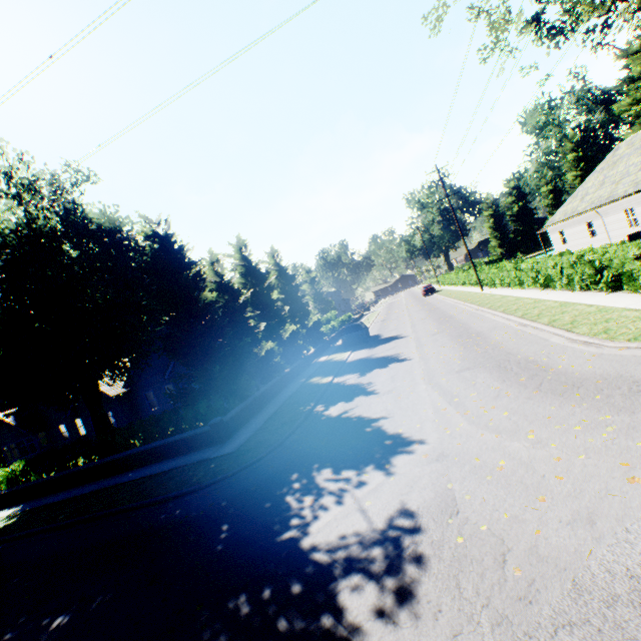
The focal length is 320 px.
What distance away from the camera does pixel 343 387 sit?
14.2 meters

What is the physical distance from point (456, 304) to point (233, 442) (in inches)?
857

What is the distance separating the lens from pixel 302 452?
343 inches

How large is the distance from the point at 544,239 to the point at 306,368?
5428 cm

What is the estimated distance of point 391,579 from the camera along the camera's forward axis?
3.92 metres

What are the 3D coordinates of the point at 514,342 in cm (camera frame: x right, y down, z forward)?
(681, 76, 1127)

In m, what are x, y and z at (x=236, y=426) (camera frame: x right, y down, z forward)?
(-3.51, 4.43, 13.45)

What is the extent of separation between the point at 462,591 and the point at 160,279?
14.8 m

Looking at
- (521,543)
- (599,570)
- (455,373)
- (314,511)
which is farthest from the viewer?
(455,373)

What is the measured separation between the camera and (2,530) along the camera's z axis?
11953 mm

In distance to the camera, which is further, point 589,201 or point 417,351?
point 589,201

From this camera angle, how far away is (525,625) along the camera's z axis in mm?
2945

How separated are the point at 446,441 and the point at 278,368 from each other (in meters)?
14.2

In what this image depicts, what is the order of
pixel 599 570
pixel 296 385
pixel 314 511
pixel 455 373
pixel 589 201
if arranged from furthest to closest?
pixel 589 201
pixel 296 385
pixel 455 373
pixel 314 511
pixel 599 570

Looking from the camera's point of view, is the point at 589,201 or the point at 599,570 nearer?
the point at 599,570

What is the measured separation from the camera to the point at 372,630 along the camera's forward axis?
3416mm

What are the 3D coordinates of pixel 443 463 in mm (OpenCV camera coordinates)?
(2234, 2599, 5836)

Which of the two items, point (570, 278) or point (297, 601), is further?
point (570, 278)

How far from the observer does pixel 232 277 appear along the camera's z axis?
64.5 ft

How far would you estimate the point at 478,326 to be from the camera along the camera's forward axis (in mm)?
15914

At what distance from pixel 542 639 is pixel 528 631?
0.12 metres

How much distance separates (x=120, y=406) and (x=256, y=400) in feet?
51.8

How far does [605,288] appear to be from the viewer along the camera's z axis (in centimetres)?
1343
